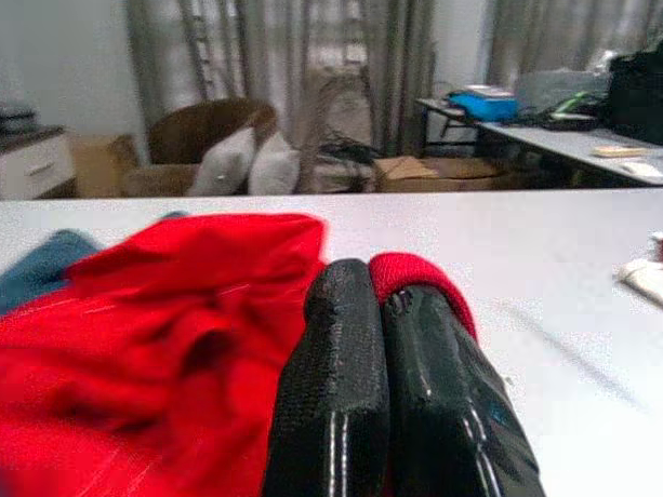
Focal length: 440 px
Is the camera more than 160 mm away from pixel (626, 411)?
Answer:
yep
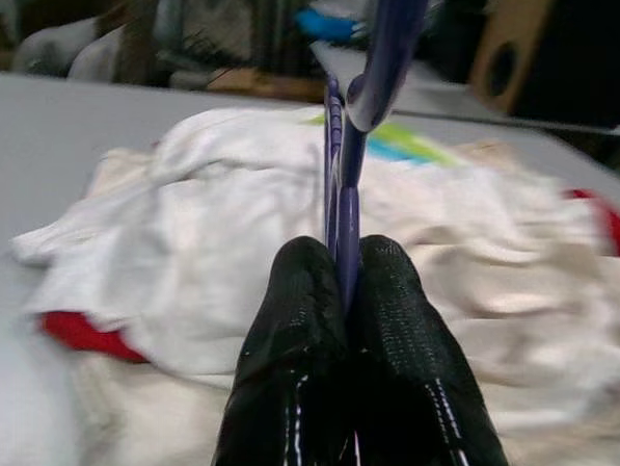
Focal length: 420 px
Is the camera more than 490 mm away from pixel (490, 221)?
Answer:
nope
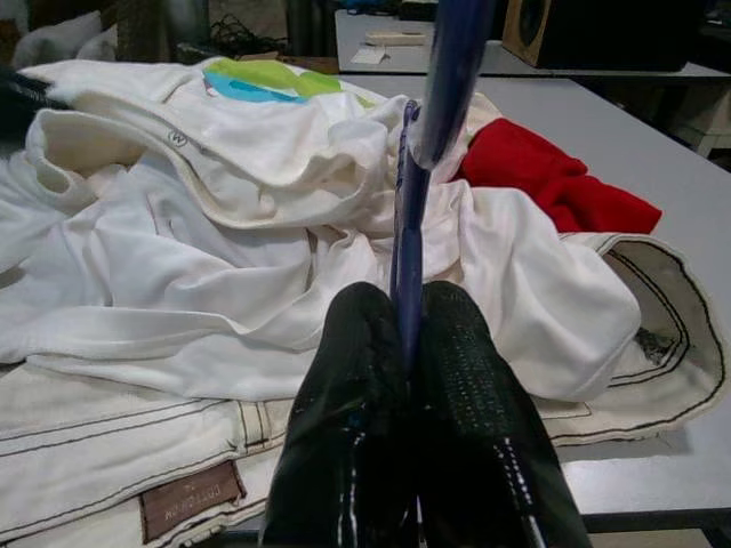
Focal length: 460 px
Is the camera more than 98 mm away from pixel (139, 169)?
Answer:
yep
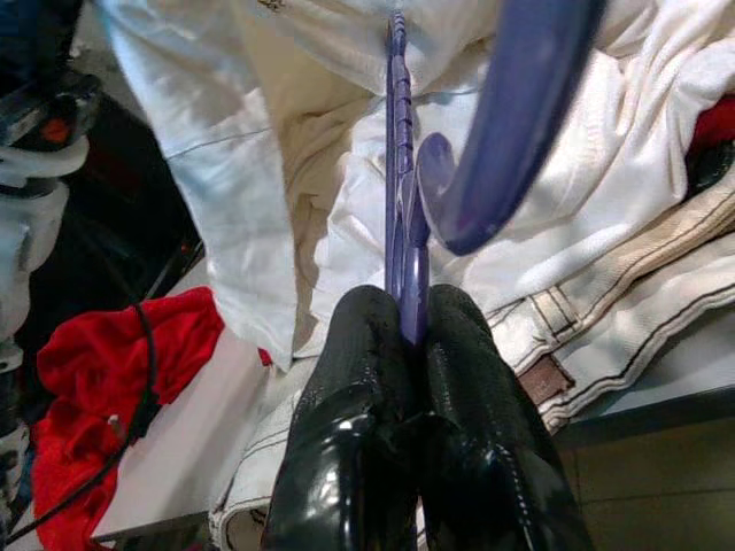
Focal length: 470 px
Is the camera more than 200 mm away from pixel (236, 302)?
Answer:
yep
